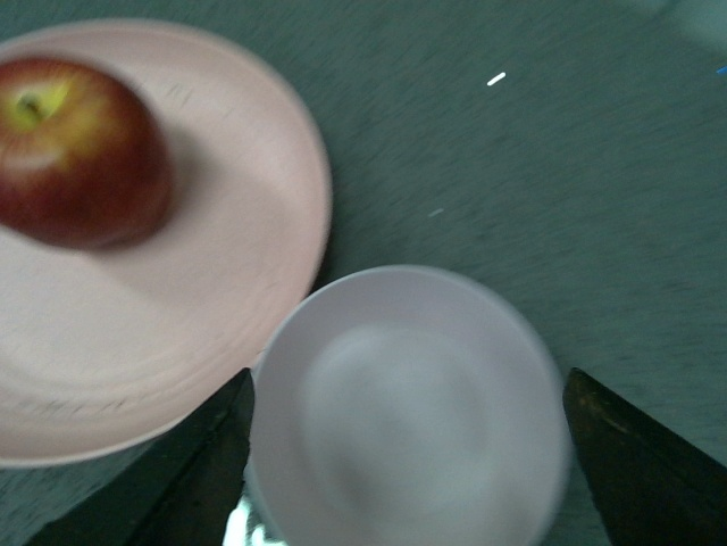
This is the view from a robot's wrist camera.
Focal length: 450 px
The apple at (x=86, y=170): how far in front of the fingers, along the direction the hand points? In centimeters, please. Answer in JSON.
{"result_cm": 9.9}
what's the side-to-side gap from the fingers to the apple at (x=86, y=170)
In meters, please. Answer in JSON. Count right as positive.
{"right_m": -0.118}
